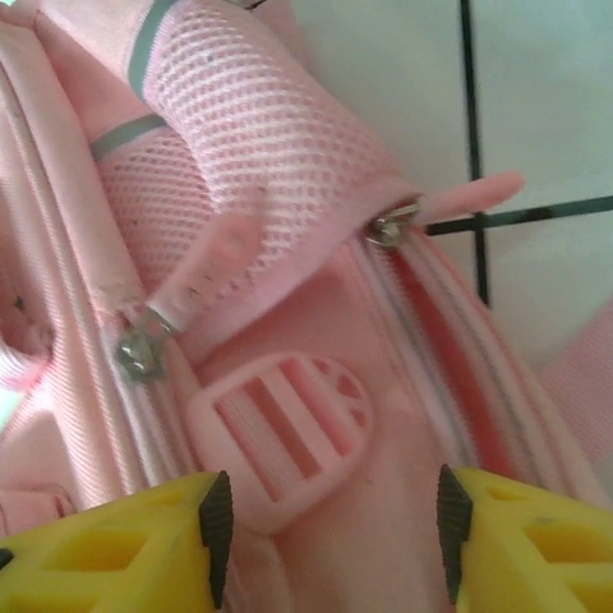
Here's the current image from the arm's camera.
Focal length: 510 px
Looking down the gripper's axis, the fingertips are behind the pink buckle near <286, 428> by 16mm.
